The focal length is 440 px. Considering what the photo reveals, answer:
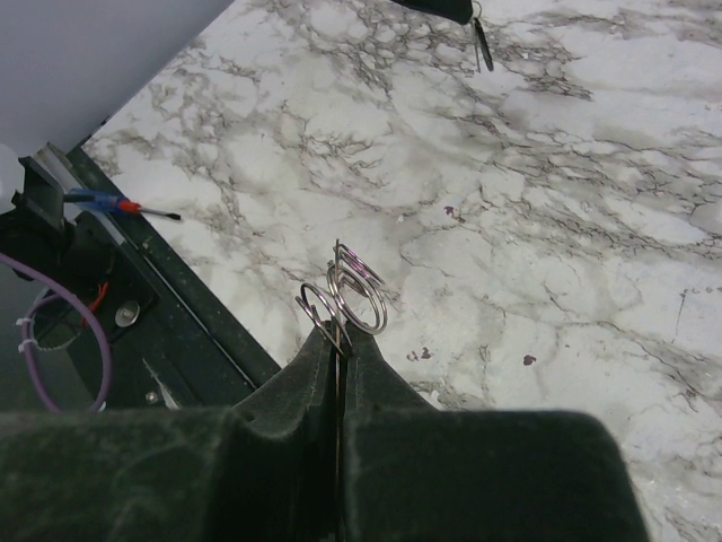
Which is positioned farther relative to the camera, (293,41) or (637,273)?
(293,41)

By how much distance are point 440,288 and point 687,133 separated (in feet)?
0.809

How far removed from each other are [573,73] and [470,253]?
216 mm

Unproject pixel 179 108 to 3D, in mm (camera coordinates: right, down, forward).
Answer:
(-253, -226, 602)

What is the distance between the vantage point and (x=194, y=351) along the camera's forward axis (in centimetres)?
43.2

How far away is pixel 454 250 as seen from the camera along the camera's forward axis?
0.391 meters

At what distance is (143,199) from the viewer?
54.7 centimetres

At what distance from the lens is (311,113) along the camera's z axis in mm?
518

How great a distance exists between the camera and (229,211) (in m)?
0.493

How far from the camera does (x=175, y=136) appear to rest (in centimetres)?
57.9

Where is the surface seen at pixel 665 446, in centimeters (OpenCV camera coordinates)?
(19.8, 11.3, 28.8)

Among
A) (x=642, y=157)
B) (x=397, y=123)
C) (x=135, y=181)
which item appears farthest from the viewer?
(x=135, y=181)

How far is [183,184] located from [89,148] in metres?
0.213

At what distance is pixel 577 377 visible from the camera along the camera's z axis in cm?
32.0

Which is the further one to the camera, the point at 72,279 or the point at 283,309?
the point at 72,279

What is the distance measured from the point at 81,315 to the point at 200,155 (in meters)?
0.232

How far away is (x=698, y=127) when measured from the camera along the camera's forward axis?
1.214 feet

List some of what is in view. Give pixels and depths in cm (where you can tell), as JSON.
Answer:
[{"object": "keyring", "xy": [344, 296]}, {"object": "desk", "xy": [542, 226], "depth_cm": 37.5}]
